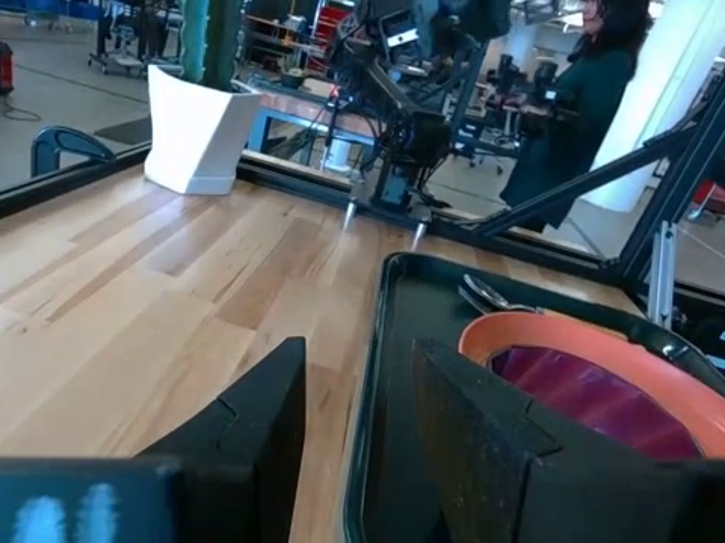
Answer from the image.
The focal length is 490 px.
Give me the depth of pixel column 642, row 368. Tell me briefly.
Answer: The depth is 18.7 in.
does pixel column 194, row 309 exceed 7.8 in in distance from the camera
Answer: yes
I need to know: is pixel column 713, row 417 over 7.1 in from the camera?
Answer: yes
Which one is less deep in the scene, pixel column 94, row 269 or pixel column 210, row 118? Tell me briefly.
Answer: Going with pixel column 94, row 269.
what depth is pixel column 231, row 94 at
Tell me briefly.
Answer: I'd say 23.1 in.
